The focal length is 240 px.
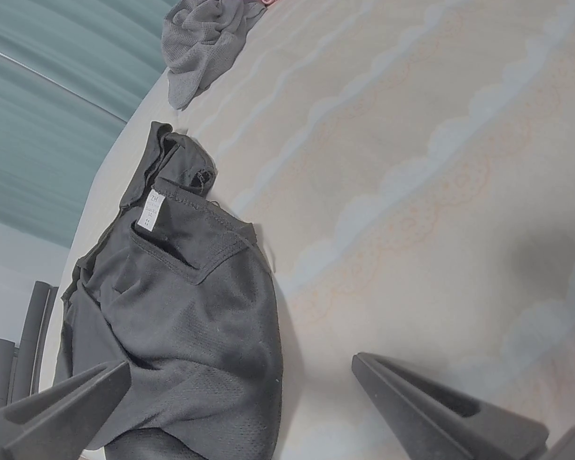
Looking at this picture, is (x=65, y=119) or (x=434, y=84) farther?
(x=65, y=119)

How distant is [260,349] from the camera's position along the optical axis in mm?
112

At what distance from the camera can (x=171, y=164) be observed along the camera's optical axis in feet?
0.925

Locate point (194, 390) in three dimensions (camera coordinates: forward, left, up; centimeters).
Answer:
(11.1, 4.8, -8.8)

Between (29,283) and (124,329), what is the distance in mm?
2513

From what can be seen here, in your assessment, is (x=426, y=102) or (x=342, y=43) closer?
(x=426, y=102)

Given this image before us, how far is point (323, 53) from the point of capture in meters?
0.184

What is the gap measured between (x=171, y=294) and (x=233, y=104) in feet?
0.676

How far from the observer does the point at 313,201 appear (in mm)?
134

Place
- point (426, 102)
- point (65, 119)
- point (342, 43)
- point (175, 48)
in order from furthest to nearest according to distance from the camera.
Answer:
point (65, 119) > point (175, 48) > point (342, 43) > point (426, 102)

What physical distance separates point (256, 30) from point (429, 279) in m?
0.417

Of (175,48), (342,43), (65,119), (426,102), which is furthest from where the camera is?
(65,119)

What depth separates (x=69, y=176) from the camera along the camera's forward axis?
4.741 feet

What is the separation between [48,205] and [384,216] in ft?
8.424

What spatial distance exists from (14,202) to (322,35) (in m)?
2.668

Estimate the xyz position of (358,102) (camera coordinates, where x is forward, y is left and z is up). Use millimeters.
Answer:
(142, -45, 77)

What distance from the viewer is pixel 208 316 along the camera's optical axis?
13.8 centimetres

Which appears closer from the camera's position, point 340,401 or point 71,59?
point 340,401

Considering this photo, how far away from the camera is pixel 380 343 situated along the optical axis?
88 millimetres

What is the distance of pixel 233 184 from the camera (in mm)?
188

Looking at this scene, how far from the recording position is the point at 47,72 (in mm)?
889

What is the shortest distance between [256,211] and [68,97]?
185.7 cm

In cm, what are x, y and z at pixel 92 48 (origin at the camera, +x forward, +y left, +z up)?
(95.0, 107.9, 112.1)
